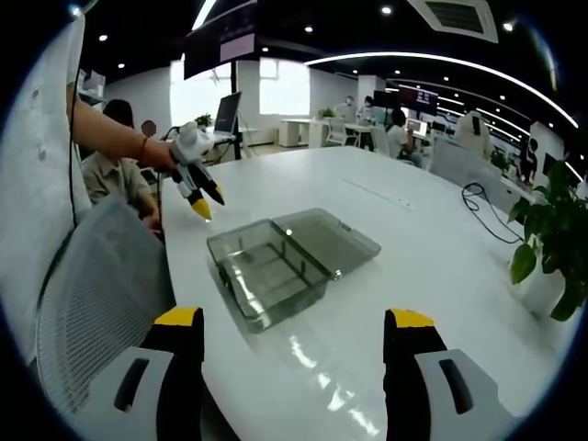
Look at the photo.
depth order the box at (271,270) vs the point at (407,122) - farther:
the point at (407,122)
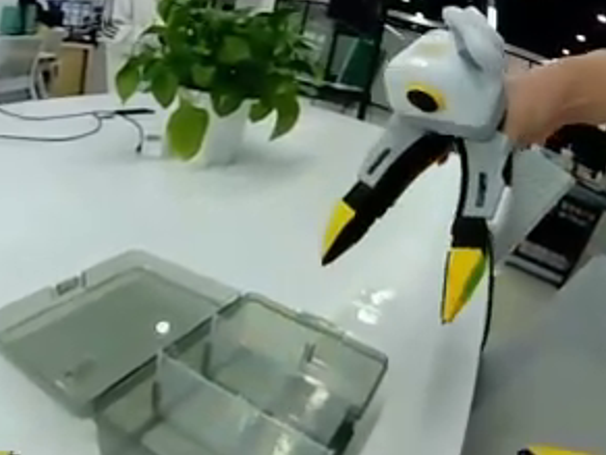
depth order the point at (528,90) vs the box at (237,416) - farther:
the point at (528,90)
